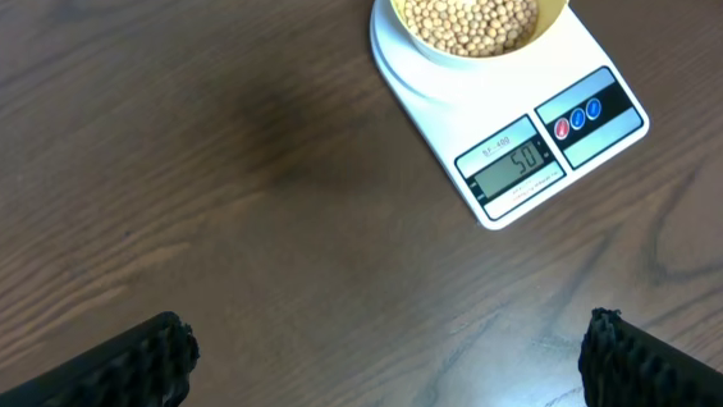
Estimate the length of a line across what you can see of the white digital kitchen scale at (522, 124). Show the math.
True size ≈ 15.1 cm
Opposite edges: (416, 124), (576, 18)
Size in the image = √((576 - 416)² + (124 - 18)²) = 192 px
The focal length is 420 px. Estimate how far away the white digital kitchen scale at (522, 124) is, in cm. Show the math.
Depth = focal length × true size / size in the image = 420 × 15.1 / 192 = 33.0 cm
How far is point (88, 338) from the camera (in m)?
0.32
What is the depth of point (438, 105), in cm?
31.5
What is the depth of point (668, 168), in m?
0.32
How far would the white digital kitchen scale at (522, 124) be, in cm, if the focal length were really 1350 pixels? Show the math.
Depth = focal length × true size / size in the image = 1350 × 15.1 / 192 = 106.2 cm
